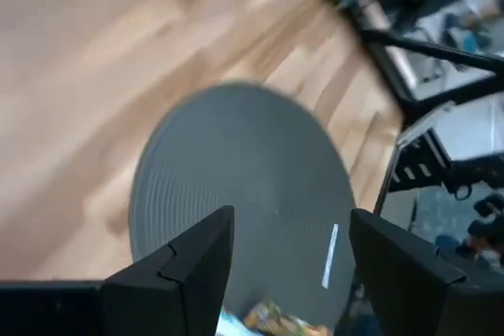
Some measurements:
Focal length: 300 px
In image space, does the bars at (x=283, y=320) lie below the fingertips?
yes
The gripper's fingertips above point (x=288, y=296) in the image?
yes
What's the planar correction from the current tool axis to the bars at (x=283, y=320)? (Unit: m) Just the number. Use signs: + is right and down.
[0.004, 0.233]
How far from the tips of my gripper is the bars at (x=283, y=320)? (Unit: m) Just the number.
0.293
